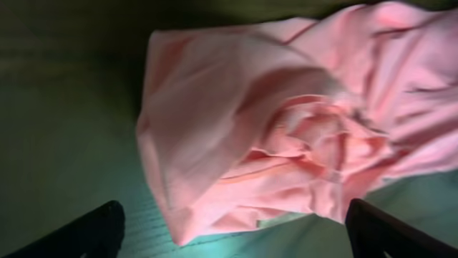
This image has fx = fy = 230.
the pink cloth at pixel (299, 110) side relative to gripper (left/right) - right
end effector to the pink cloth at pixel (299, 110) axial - 3.3 inches
